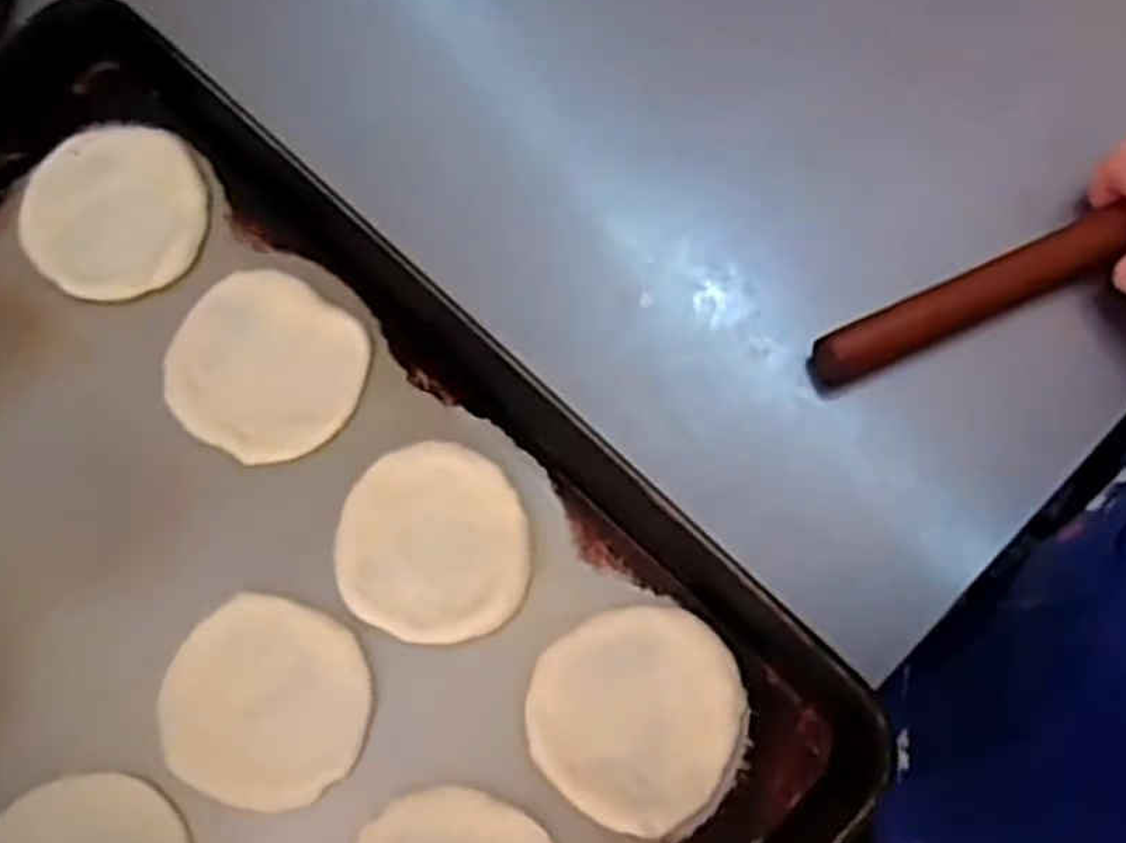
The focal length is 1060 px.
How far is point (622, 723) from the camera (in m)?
0.505
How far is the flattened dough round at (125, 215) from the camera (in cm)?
59.9
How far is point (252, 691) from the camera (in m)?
0.519
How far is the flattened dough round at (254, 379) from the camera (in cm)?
56.9
